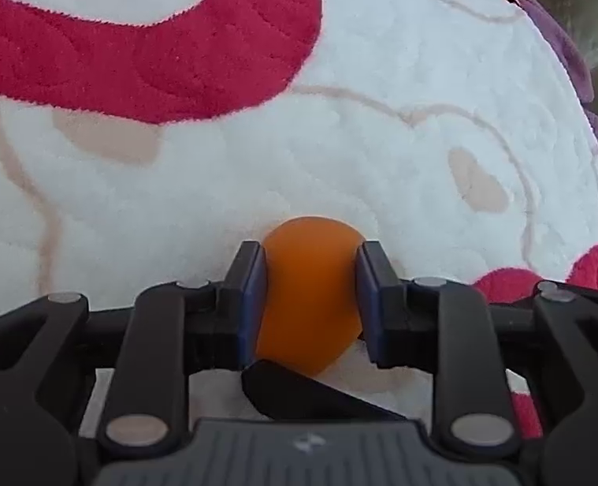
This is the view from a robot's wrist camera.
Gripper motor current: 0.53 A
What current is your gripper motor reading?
My gripper motor current reads 0.53 A.
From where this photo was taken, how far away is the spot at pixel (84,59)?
16.8 cm
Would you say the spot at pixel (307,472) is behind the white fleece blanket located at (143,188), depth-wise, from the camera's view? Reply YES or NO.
NO
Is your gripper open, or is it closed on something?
My gripper is closed around a smooth, rounded object.
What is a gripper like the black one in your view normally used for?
It is normally used for grasping, holding and moving objects.
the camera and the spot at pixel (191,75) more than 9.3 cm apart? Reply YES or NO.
YES
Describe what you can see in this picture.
A black gripper holds a smooth, rounded orange object between its fingers above a soft white fabric with red patches and light brown markings.
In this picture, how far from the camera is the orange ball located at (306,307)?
15.1 cm
